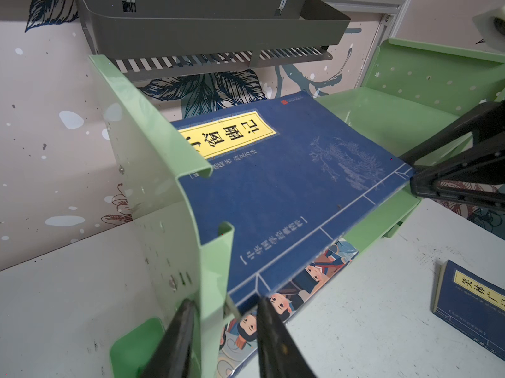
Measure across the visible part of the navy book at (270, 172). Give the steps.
True span ≈ 13.4 cm
Edges: (218, 110), (330, 245)
Span in the image = √((330 - 218)² + (245 - 110)²) = 175 px
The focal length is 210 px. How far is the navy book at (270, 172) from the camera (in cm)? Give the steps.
Depth = focal length × true span / span in the image = 210 × 13.4 / 175 = 16.1 cm
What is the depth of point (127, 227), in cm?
49.9
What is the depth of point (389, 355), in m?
0.338
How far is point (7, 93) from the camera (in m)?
0.307
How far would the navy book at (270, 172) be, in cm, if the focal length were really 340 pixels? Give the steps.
Depth = focal length × true span / span in the image = 340 × 13.4 / 175 = 26.0 cm
